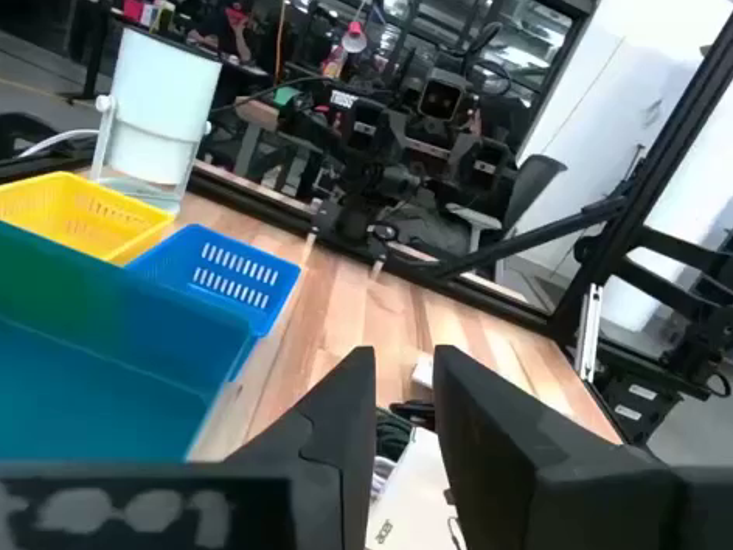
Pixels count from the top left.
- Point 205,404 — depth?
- 0.343m
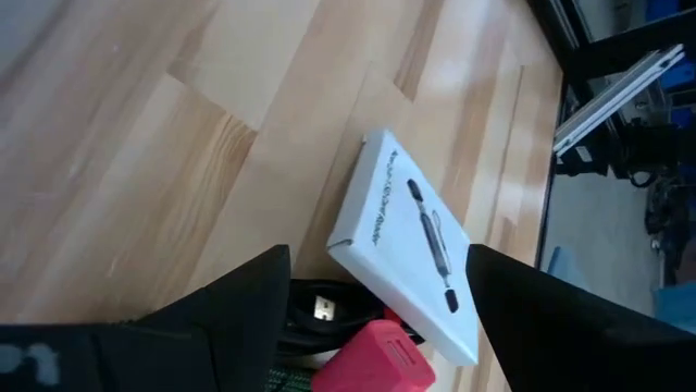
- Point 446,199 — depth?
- 0.259m
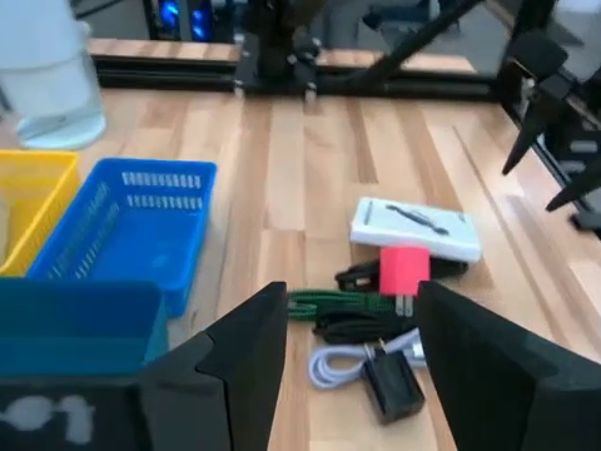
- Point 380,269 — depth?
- 0.352m
